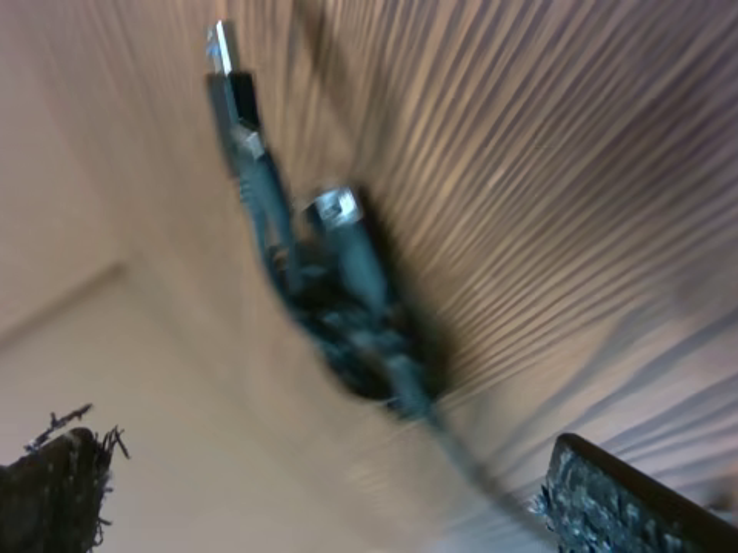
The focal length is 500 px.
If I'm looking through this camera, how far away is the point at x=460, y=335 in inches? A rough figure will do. approximately 8 inches
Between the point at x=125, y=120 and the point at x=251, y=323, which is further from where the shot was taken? the point at x=251, y=323
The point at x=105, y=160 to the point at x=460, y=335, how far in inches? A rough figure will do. approximately 17 inches
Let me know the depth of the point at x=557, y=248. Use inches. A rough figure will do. approximately 5 inches
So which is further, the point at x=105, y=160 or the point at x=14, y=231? the point at x=14, y=231
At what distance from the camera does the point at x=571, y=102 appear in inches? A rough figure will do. approximately 4 inches
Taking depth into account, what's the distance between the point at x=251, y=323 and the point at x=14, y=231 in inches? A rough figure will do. approximately 17 inches
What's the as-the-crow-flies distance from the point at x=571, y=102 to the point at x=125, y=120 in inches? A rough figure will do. approximately 13 inches
